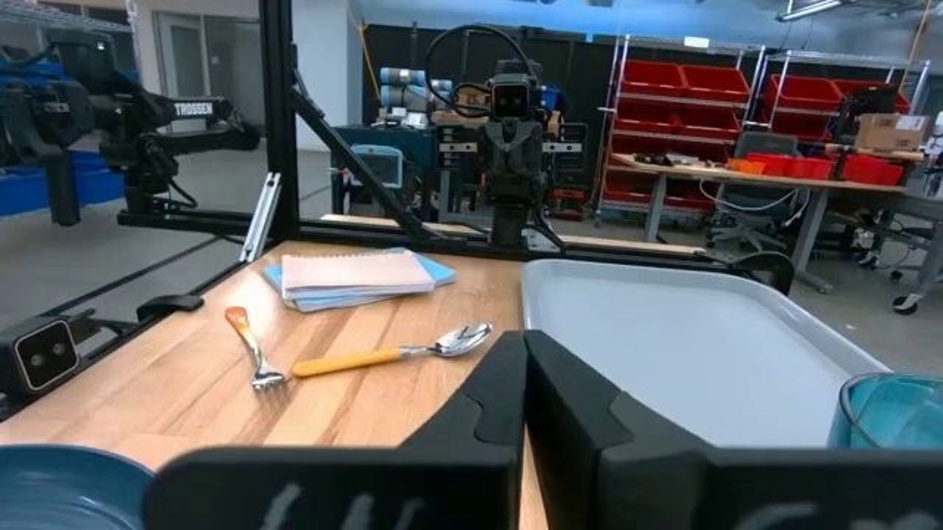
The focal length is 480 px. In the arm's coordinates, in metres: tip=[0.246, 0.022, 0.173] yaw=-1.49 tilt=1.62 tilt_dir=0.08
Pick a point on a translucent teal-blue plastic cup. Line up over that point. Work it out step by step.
Translucent teal-blue plastic cup: pixel (892, 404)
Spot straight below the gripper: below the image
Gap right in the image ≈ 0.140 m
Gap up in the image ≈ 0.045 m
Image right, in the arm's axes = (cos(yaw), sin(yaw)) = (cos(-1.49), sin(-1.49)) = (0.081, -0.997)
Image up, in the arm's axes = (-sin(yaw), cos(yaw)) = (0.997, 0.081)
Move = gap right × image right + gap up × image up = 0.140 × (0.081, -0.997) + 0.045 × (0.997, 0.081) = (0.056, -0.136) m
New position = tip + move = (0.246, 0.022) + (0.056, -0.136) = (0.302, -0.114) m
Length of the move = √(0.056² + (-0.136)²) = 0.147 m
Already lined up (within 0.02 m)? 0.147 ≥ 0.02, so no
